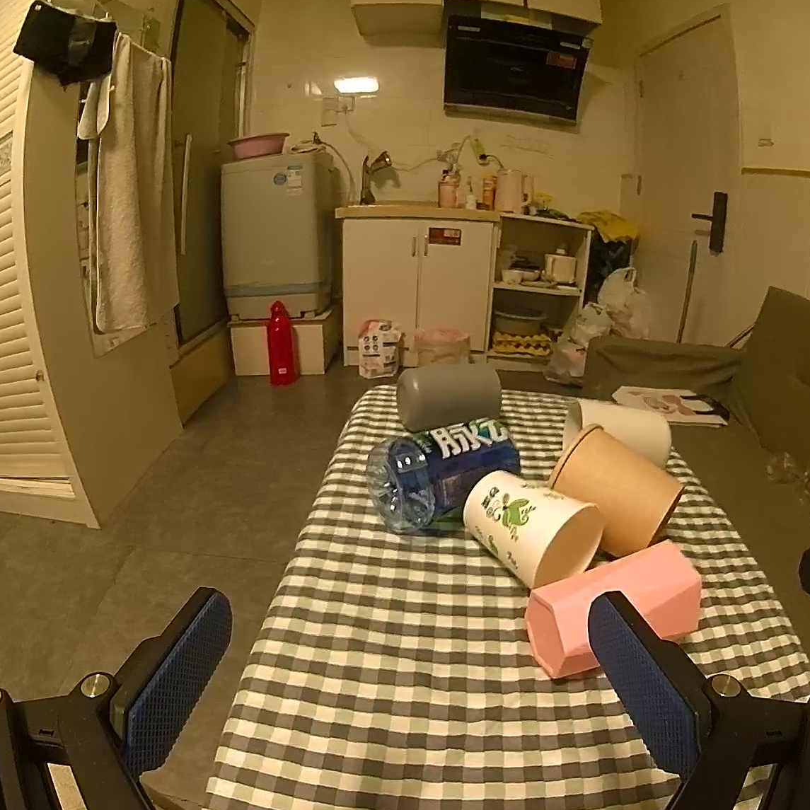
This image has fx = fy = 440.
Question: The white cup at pixel (x=540, y=533) width, in cm? Answer in a sentence.
Answer: A gripper closing on the white cup at pixel (x=540, y=533) needs an opening of about 6.0 cm.

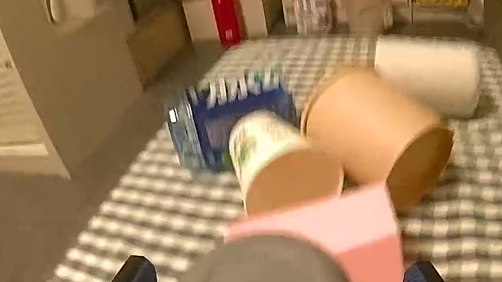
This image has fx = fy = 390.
Question: The brown paper cup at pixel (x=386, y=139) width, in cm? Answer in a sentence.
Answer: A gripper closing on the brown paper cup at pixel (x=386, y=139) needs an opening of about 6.9 cm.

